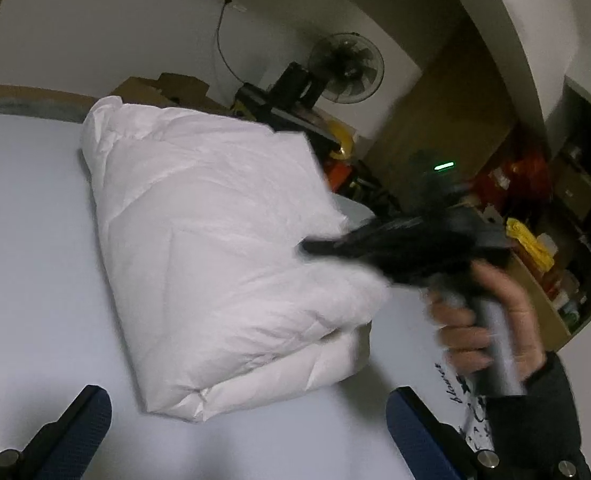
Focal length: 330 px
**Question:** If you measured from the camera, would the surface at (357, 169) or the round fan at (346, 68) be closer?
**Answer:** The round fan at (346, 68).

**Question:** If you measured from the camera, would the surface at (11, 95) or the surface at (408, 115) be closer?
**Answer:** The surface at (11, 95).

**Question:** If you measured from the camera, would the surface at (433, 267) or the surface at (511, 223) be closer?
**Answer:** The surface at (433, 267).

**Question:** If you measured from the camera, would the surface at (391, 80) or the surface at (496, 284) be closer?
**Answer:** The surface at (496, 284).

